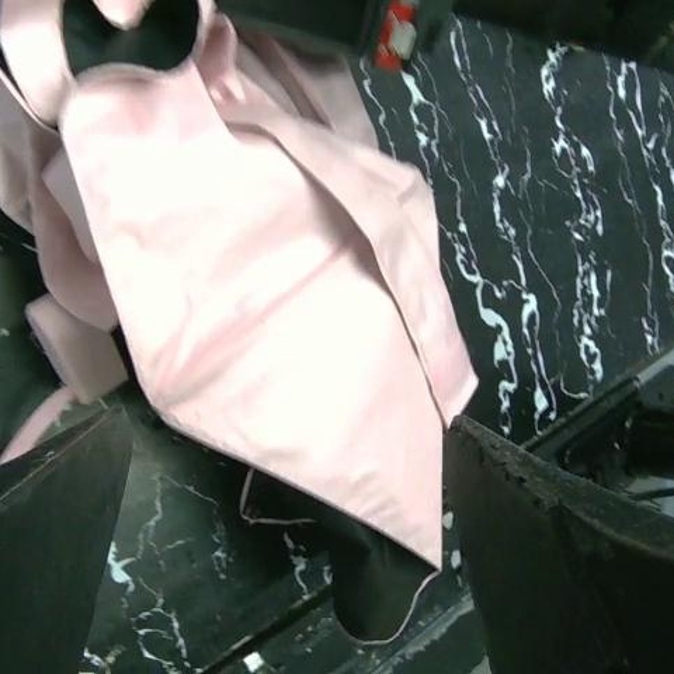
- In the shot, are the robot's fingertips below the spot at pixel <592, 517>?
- no
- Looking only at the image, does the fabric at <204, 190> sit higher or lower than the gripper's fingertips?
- higher
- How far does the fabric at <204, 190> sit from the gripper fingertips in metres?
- 0.088 m
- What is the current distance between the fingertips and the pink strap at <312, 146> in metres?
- 0.110 m
